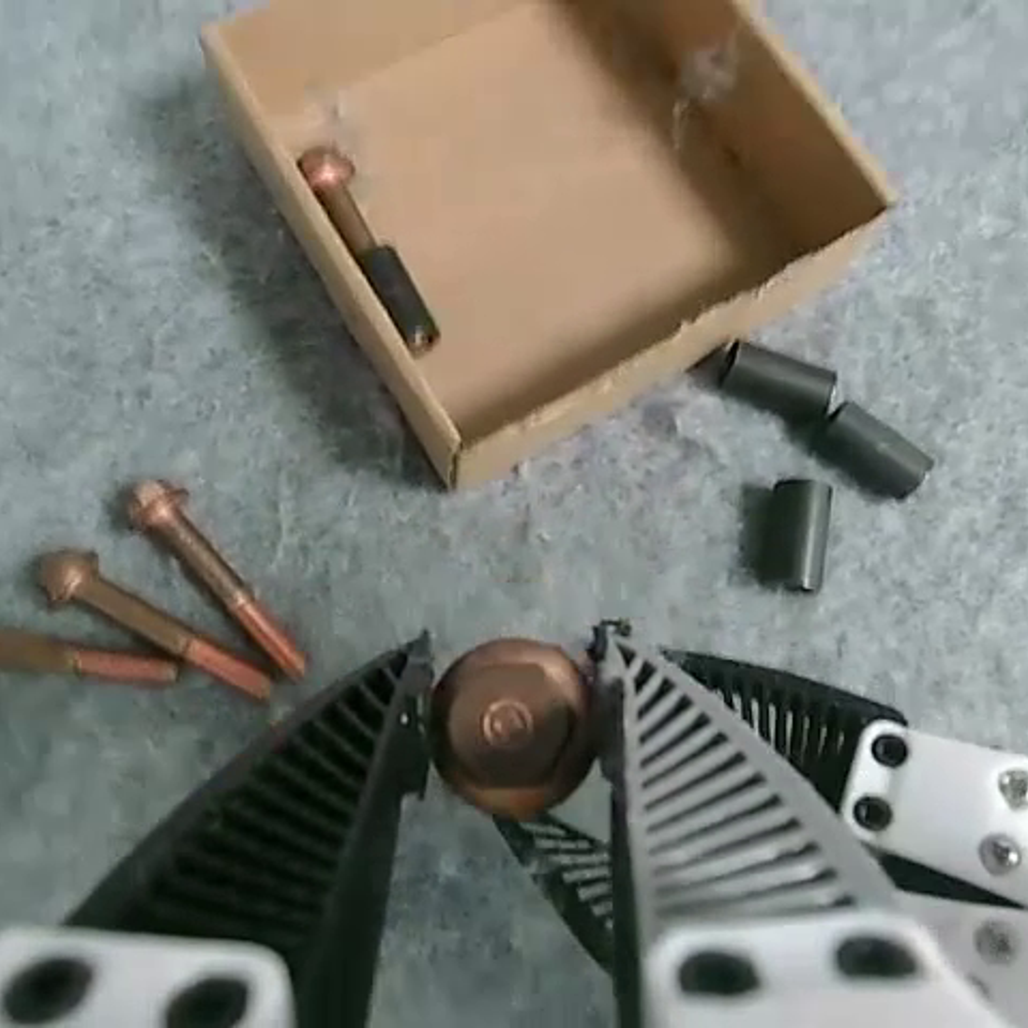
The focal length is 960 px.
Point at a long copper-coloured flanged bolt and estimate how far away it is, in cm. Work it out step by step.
Pixel: (155, 502)
Edge pixels: (137, 486), (295, 640)
Span in pixels = sqrt((295 - 137)^2 + (640 - 486)^2) = 221 px
Physical span ≈ 6.5 cm
Depth = focal length * physical span / span in pixels = 960 * 6.5 / 221 = 28.2 cm
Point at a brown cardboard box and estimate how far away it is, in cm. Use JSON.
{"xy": [602, 208], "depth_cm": 33.3}
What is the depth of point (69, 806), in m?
0.275
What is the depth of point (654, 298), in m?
0.325
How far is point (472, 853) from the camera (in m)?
0.280
